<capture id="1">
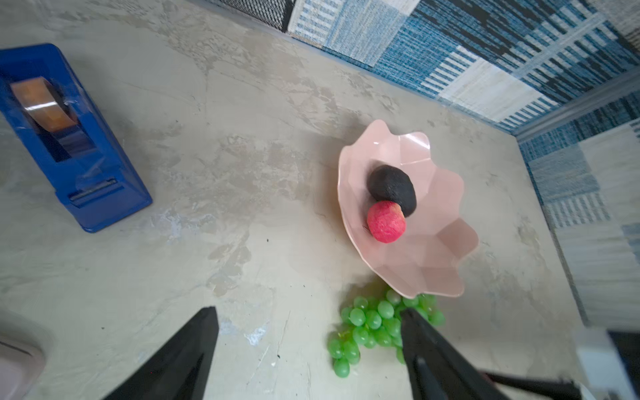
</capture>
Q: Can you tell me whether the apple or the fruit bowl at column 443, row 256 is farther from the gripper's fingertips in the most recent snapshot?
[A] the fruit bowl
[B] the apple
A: [A]
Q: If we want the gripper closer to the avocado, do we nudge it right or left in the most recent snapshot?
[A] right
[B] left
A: [A]
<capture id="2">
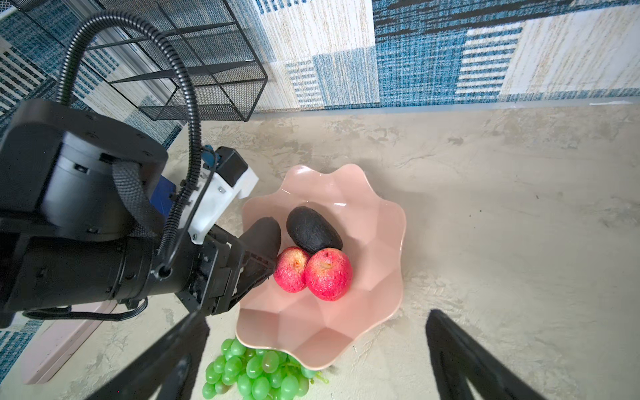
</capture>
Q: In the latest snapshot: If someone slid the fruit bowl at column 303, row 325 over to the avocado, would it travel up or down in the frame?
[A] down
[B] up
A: [B]
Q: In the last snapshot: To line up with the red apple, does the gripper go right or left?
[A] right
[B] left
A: [A]
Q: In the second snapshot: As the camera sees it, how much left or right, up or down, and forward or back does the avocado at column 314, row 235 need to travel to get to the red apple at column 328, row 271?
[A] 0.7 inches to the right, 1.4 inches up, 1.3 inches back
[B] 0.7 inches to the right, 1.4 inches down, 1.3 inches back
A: [B]
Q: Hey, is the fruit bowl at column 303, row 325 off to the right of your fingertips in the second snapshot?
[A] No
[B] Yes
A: [A]
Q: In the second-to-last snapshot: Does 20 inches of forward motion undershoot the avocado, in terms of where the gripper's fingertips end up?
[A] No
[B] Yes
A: [A]
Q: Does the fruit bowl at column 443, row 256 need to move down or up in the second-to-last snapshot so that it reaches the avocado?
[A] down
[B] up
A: [B]
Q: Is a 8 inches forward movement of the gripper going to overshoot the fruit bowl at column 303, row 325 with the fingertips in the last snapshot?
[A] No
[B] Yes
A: [B]
